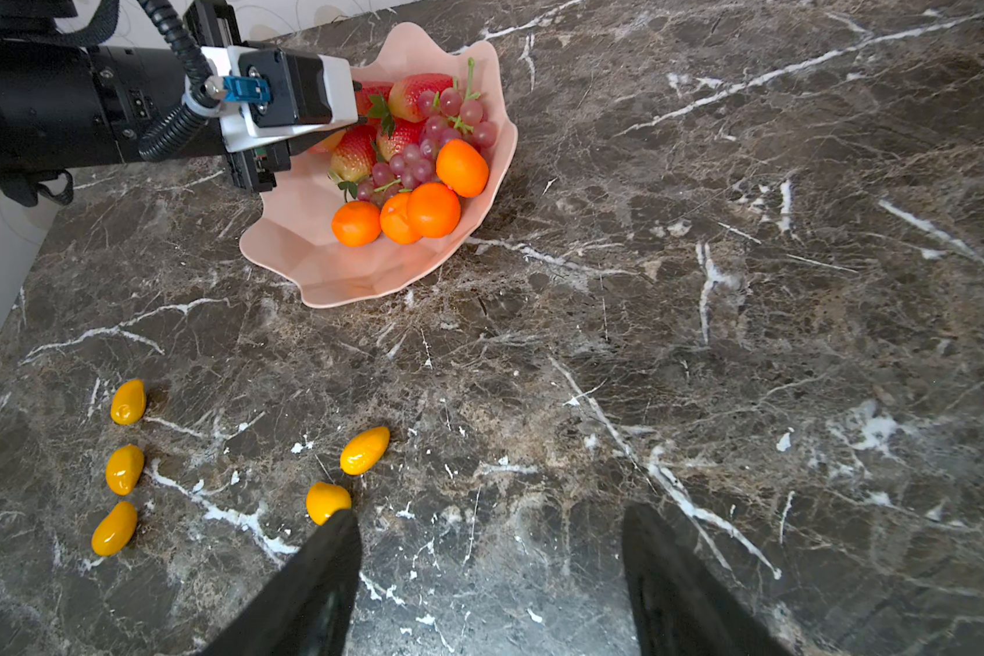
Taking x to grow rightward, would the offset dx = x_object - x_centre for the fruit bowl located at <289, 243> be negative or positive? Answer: Negative.
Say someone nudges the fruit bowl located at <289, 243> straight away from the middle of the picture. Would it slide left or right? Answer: Left.
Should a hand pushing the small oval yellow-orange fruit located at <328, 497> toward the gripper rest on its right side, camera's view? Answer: No.
